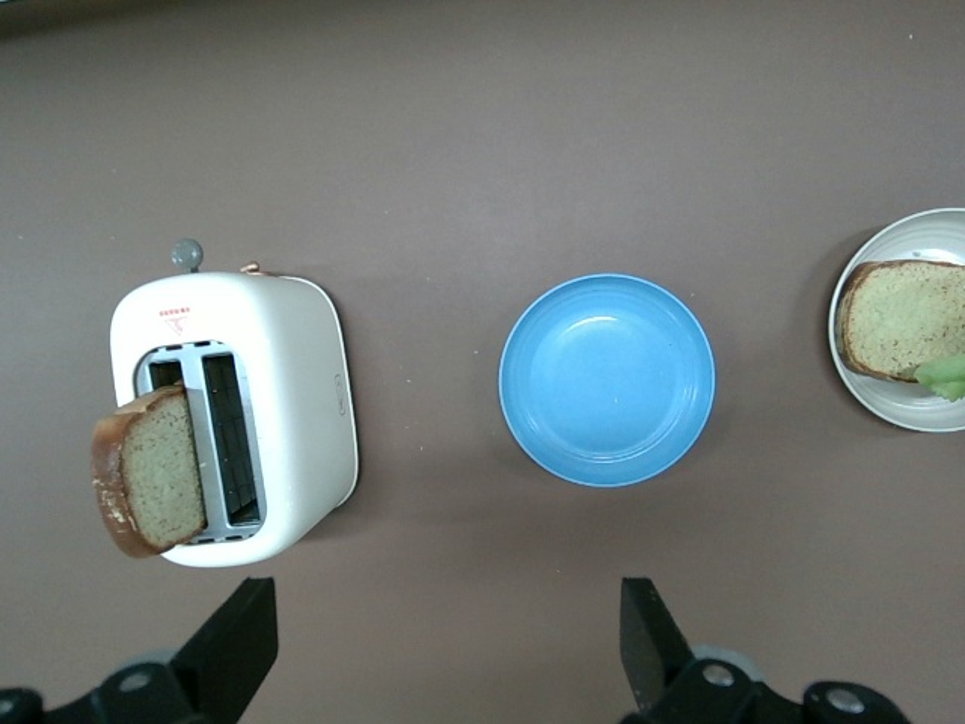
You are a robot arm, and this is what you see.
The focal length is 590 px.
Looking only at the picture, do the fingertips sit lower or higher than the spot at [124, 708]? higher
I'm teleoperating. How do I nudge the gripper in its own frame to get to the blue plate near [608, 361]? right: 12.4 centimetres, then up: 3.5 centimetres, then forward: 39.3 centimetres
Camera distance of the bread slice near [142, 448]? 37.6 centimetres
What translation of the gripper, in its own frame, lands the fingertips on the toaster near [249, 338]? left: 16.1 centimetres, then up: 6.1 centimetres, then forward: 26.0 centimetres
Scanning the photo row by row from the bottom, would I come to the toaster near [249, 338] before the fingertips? no
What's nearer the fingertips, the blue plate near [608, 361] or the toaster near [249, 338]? the toaster
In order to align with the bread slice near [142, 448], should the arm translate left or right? left
